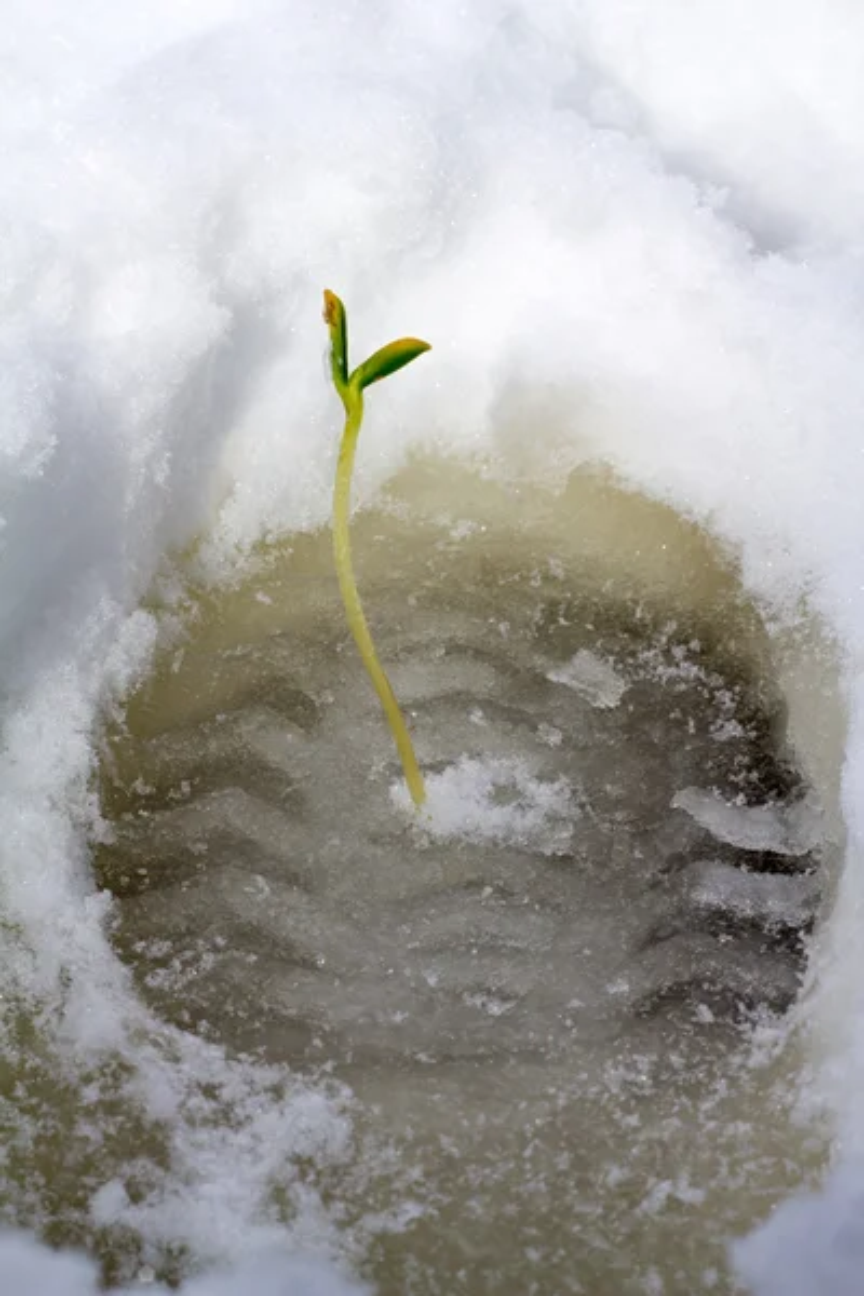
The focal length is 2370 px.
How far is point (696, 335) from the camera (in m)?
0.430
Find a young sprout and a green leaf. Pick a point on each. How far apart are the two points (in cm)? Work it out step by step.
Young sprout: pixel (342, 510), depth ≈ 34.6 cm
Green leaf: pixel (338, 338), depth ≈ 32.3 cm
Offset in the image plane ≈ 2.2 cm
Depth offset = 34.6 − 32.3 = 2.3 cm
Total distance = √(offset in the image plane² + depth offset²) = √(2.2² + 2.3²) = 3.2 cm
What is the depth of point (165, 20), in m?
0.452
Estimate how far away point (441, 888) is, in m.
0.374
